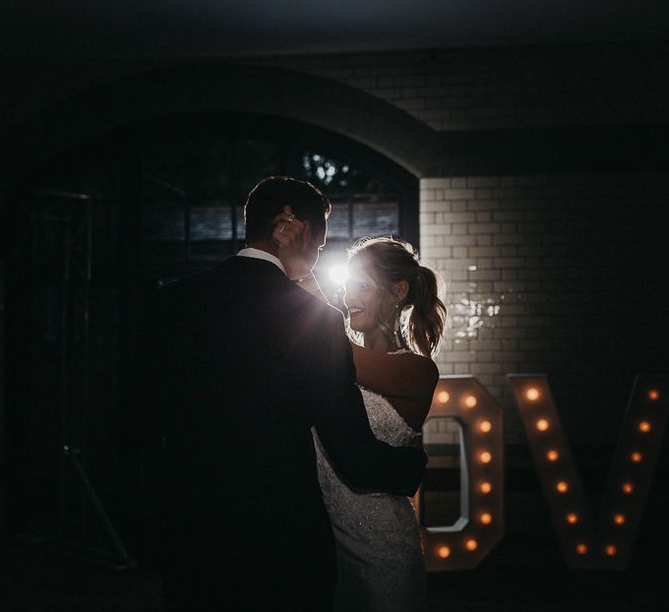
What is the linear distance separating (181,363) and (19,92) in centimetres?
630

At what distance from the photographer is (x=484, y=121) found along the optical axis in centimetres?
685

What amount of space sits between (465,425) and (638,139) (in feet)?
9.82

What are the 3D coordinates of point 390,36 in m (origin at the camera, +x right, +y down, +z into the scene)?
(0.46, -2.23, 6.61)

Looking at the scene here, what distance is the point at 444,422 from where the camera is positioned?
671 cm

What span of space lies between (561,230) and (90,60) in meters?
4.43

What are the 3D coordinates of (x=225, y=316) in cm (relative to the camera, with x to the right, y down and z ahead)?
(-24, 2, 175)

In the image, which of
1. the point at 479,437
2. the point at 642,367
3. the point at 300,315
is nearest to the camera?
the point at 300,315

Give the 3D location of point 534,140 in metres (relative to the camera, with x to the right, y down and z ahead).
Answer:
(1.70, -1.41, 6.79)

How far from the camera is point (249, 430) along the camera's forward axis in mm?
1699

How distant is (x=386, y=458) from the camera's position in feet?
6.01

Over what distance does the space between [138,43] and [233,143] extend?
118 cm

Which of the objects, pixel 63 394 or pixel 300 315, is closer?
pixel 300 315

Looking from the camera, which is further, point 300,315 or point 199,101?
point 199,101

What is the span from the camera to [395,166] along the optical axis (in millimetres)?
7102

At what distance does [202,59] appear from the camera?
7.08 metres

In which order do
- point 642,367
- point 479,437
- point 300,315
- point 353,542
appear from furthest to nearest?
point 642,367 > point 479,437 > point 353,542 > point 300,315

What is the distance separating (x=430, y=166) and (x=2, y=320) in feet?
13.3

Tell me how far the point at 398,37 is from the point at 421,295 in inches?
173

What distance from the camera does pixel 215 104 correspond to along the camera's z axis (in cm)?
709

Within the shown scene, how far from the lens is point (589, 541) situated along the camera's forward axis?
571cm

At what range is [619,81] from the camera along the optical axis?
676 cm

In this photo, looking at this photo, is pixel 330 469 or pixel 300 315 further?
pixel 330 469
